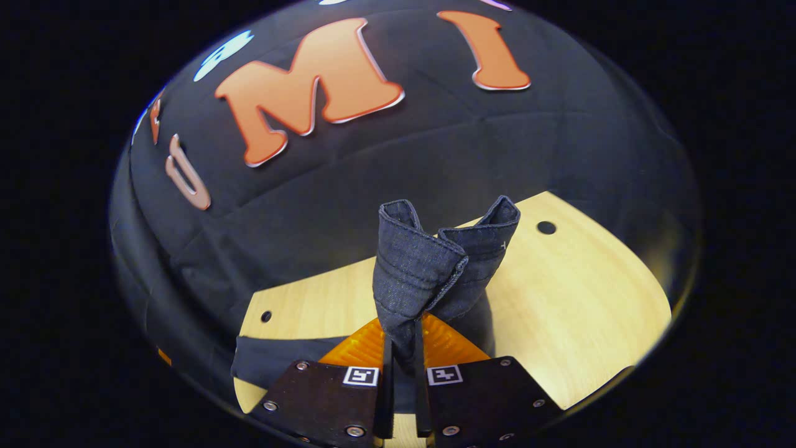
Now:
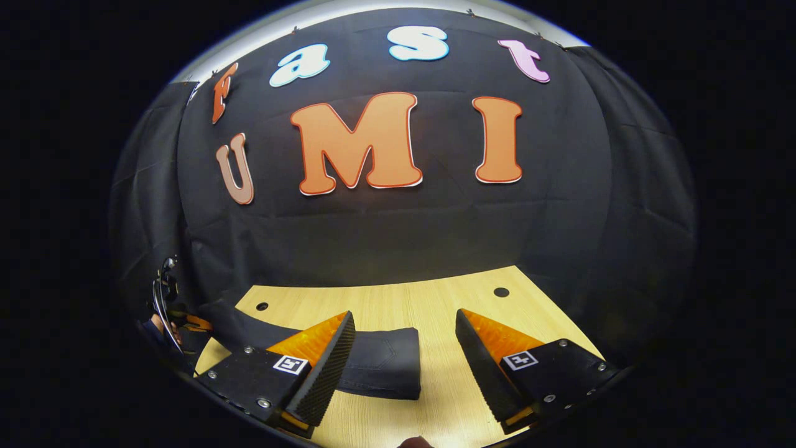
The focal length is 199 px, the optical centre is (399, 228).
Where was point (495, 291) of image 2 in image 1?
[538, 227]
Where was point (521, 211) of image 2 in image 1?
[541, 124]
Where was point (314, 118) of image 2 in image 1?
[240, 79]
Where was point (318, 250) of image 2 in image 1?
[302, 229]
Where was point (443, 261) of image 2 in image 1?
[464, 202]
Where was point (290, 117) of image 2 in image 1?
[215, 92]
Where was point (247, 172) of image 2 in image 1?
[193, 172]
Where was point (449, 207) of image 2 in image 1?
[453, 126]
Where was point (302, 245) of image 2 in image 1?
[281, 229]
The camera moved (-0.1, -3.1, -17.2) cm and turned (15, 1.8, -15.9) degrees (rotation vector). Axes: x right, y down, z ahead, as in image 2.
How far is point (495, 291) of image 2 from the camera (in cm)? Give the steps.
Match in image 1: (538, 227)
Lens distortion: too large to triangulate
Estimated depth ≈ 59.6 cm
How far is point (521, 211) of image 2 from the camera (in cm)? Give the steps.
Match in image 1: (541, 124)
Lens distortion: too large to triangulate
Estimated depth ≈ 59.0 cm
